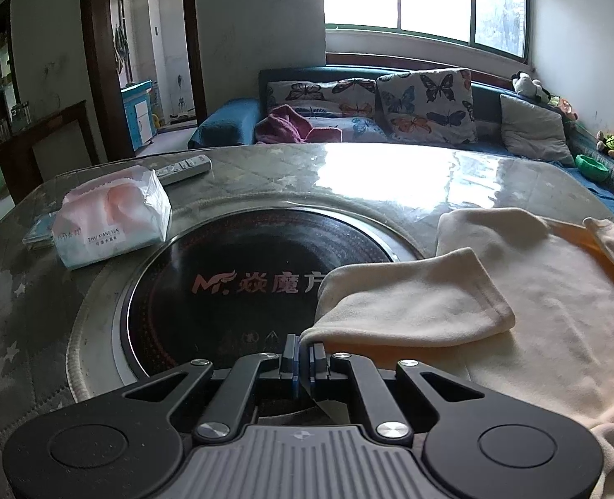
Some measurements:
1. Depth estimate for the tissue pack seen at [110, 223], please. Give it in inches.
9.4
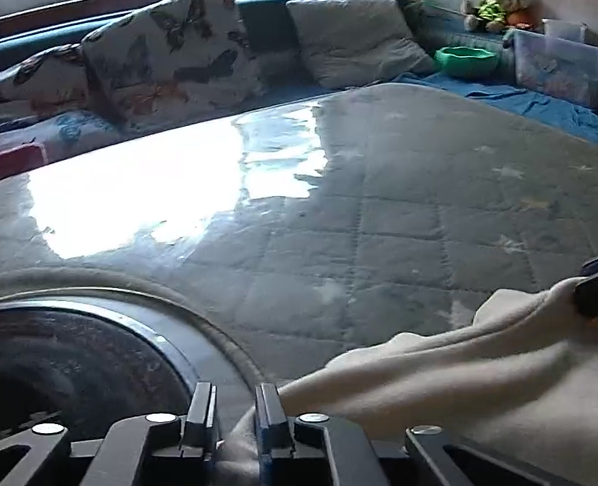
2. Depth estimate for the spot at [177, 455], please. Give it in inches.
3.8
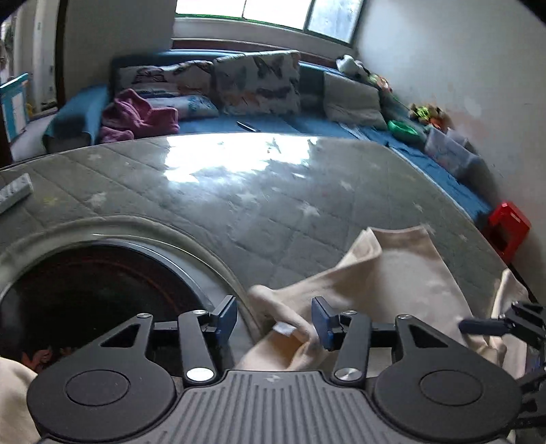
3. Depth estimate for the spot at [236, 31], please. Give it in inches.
68.1
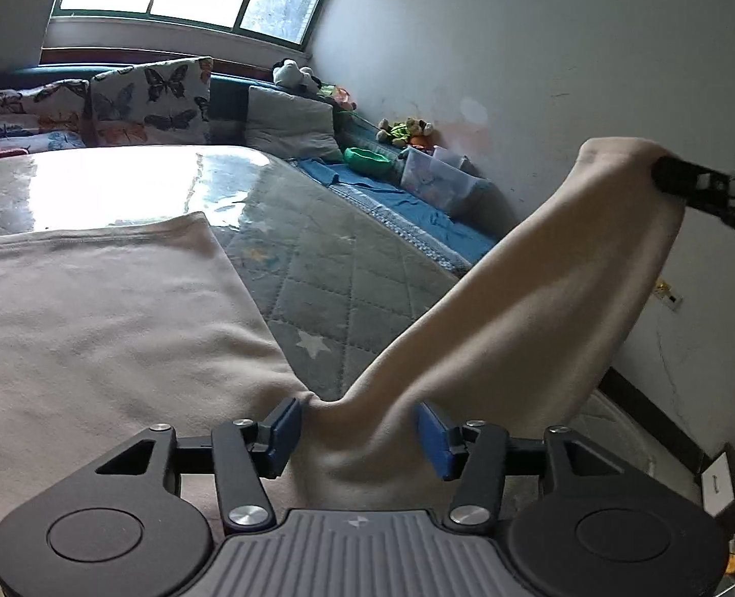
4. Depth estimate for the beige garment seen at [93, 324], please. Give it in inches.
6.3
